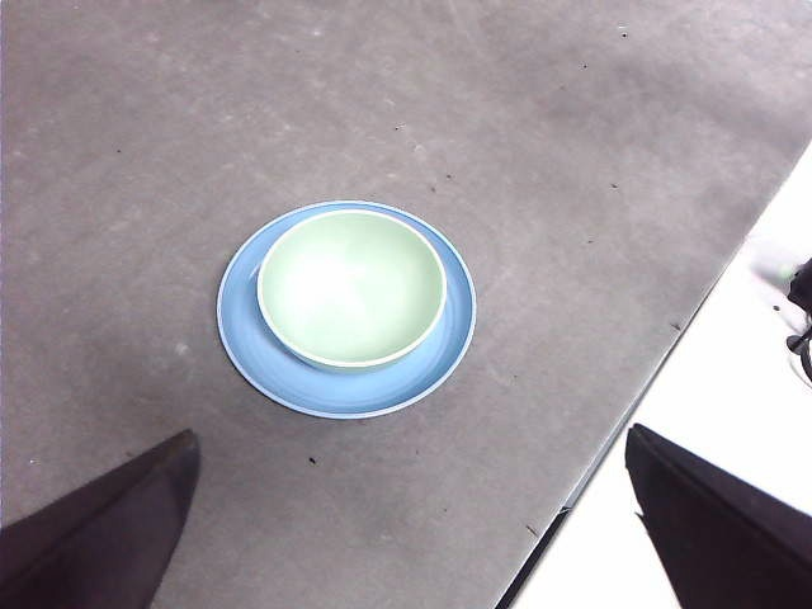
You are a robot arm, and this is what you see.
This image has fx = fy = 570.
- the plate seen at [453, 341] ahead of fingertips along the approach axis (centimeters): 31
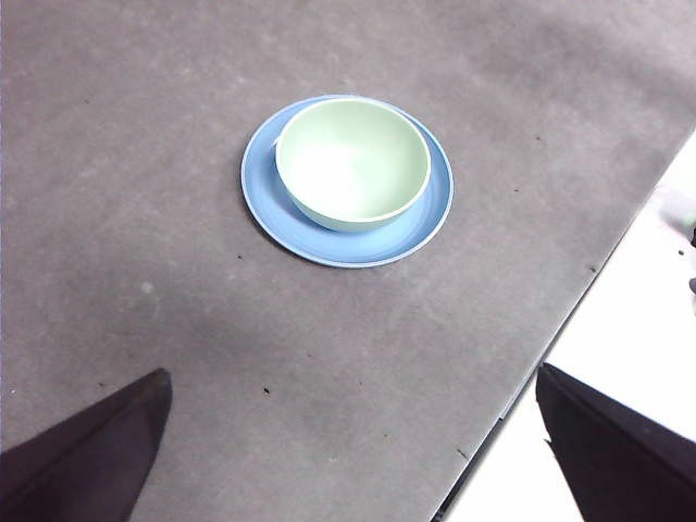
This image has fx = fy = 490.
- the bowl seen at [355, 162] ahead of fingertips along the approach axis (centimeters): 39
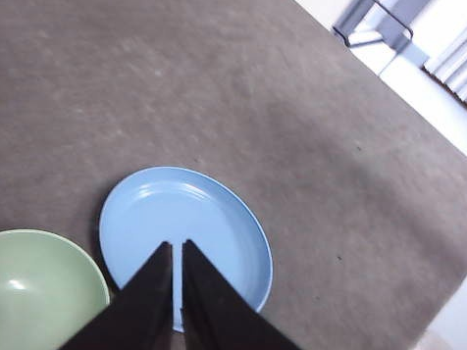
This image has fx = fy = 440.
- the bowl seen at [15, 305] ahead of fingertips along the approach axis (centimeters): 22
